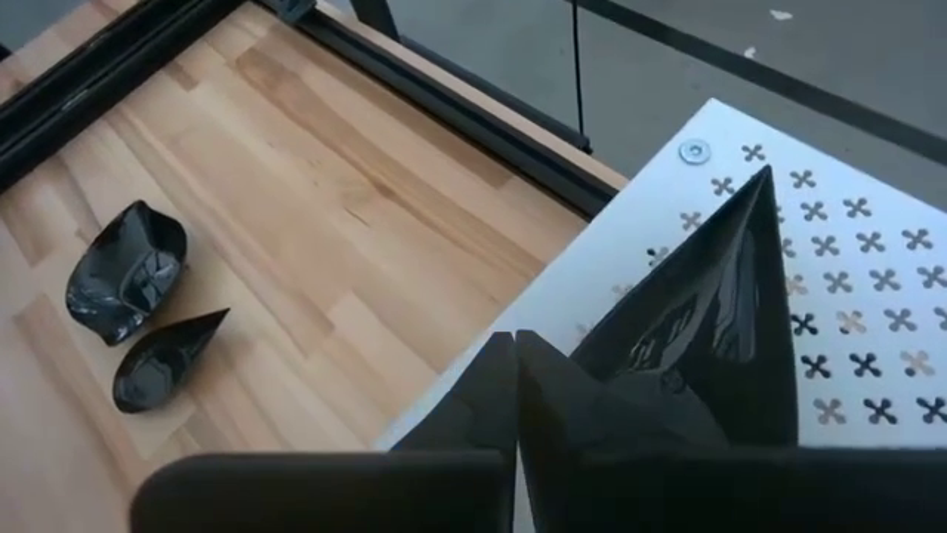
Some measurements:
Which is nearer in depth, the glossy black teardrop plate @ (x=156, y=367) or the white perforated stand @ (x=863, y=234)? Use a full sentence. The glossy black teardrop plate @ (x=156, y=367) and the white perforated stand @ (x=863, y=234) differ in depth, and the closer of them is the white perforated stand.
What's the span of the glossy black teardrop plate @ (x=156, y=367) along its longest direction? Use a full sentence. The longest measurement of the glossy black teardrop plate @ (x=156, y=367) is around 7.2 cm.
Can you measure the white perforated stand @ (x=863, y=234) to the glossy black teardrop plate @ (x=156, y=367)? Use a full sentence. The estimated distance from the glossy black teardrop plate @ (x=156, y=367) to the white perforated stand @ (x=863, y=234) is 36.2 cm.
